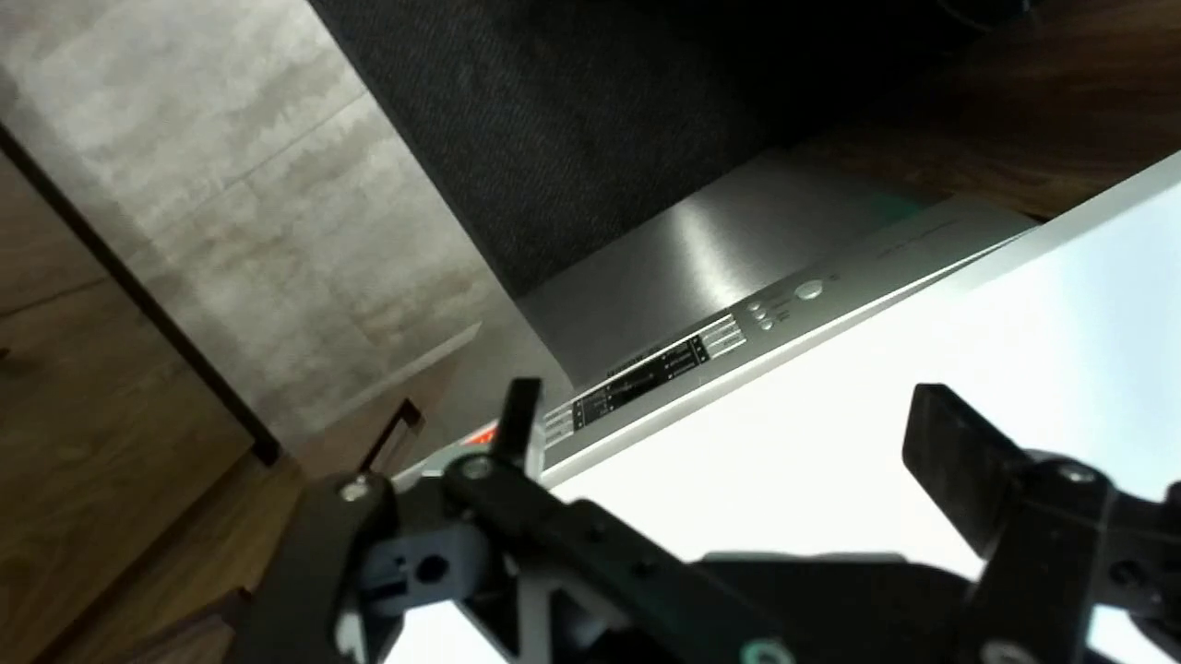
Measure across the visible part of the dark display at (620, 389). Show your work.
True size ~ 11.8 cm
Endpoints: (573, 415), (703, 346)
Size in the image = sqrt((703 - 573)**2 + (415 - 346)**2) = 147 px
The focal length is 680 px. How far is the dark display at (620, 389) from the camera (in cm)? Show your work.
Distance from the camera = focal length * true size / size in the image = 680 * 11.8 / 147 = 54.6 cm
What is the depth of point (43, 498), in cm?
103.4
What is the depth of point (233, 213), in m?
1.429
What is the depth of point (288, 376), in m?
1.538
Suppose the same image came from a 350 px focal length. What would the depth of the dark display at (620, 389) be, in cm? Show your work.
Distance from the camera = focal length * true size / size in the image = 350 * 11.8 / 147 = 28.1 cm
